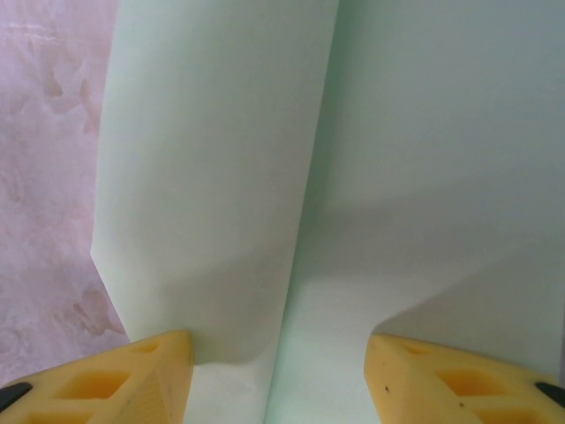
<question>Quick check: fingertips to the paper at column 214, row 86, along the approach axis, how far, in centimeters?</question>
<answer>2.2 centimeters</answer>
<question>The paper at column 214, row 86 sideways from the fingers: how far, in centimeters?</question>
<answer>left by 1.7 centimeters</answer>
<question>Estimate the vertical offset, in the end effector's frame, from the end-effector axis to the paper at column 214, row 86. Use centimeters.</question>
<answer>up by 6.4 centimeters</answer>
